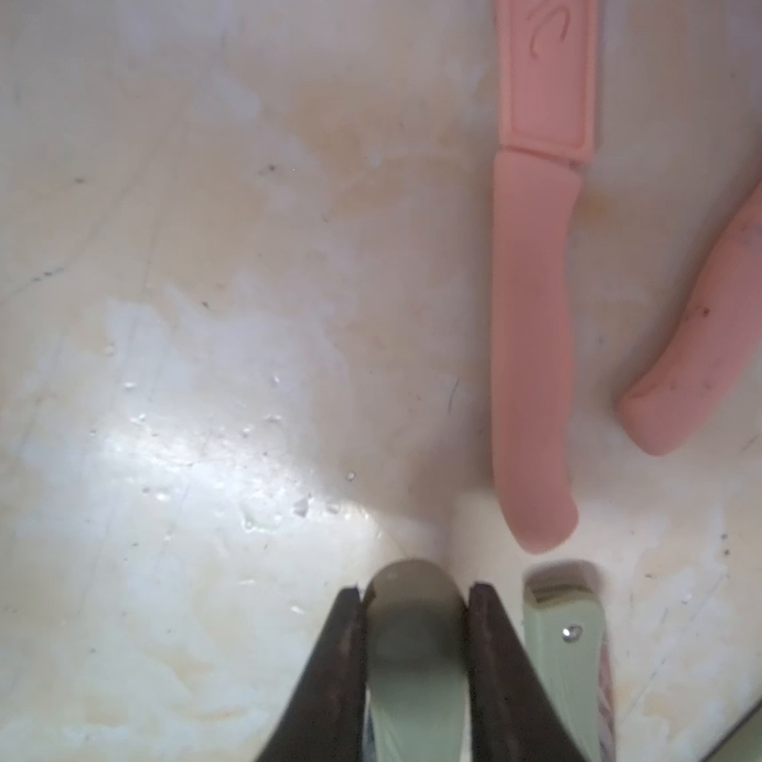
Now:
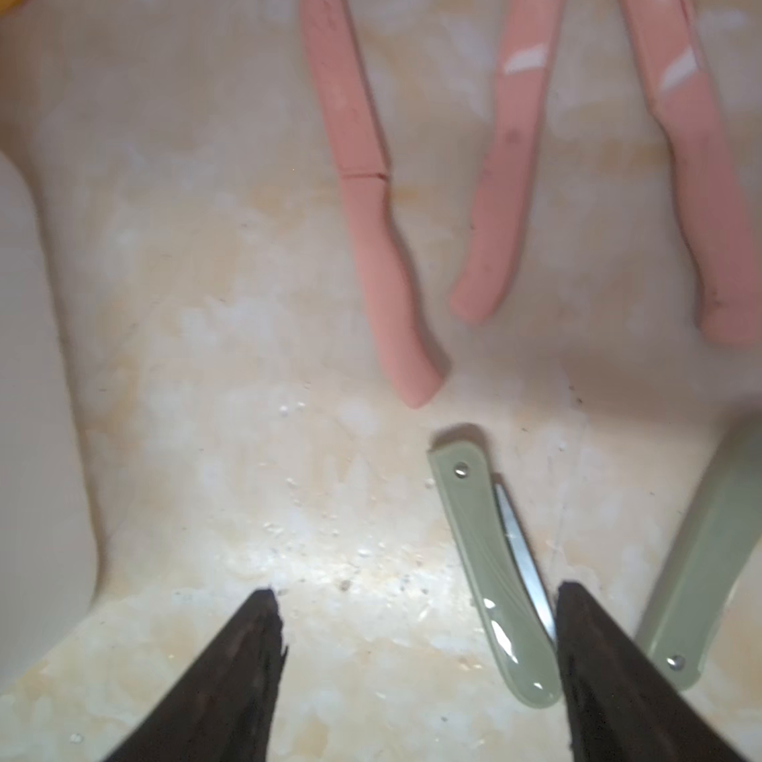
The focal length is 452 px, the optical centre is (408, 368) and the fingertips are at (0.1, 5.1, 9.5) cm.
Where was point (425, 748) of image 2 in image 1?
out of view
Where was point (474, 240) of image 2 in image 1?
[699, 330]
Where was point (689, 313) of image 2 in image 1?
out of view
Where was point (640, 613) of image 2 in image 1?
[699, 760]
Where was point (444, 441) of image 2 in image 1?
[553, 588]
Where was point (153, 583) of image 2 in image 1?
[27, 717]
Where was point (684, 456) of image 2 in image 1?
out of view
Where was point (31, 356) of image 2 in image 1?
out of view
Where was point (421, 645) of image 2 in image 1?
out of view
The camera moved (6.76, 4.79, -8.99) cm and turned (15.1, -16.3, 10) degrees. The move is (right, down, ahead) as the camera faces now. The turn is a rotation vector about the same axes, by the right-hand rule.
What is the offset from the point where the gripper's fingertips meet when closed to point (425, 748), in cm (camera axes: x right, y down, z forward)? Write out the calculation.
In image 1: out of view, so can't triangulate
Depth by eye: about 19.0 cm
Right of the camera: about 0.7 cm
Down from the camera: about 14.9 cm
Offset = (right, down, depth) - fingertips = (0.7, 14.9, 19.0) - (0.1, 5.1, 9.5) = (0.6, 9.8, 9.5) cm
Between the fingers? no
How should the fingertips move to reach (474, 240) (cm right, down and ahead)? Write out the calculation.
In image 1: (699, 330)
Lens distortion: small
Corrected for the turn = (699, 330) rotated by (-15.1, 16.3, -10) degrees = (923, 379)
Parallax in x = 923 - 474 = 449 px
Pixels from centre = 923 - 408 = 515 px
Depth = (focal length * move right - pixels from centre * move ahead) / parallax = (452 * 6.76 - 515 * (-8.99)) / 449 = (3055.52 - (-4629.85)) / 449 = 7685.37 / 449 = 17.1 cm
Right of the camera: about 2.5 cm
Down from the camera: about -4.5 cm
Offset = (right, down, depth) - fingertips = (2.5, -4.5, 17.1) - (0.1, 5.1, 9.5) = (2.4, -9.6, 7.6) cm
Between the fingers? no
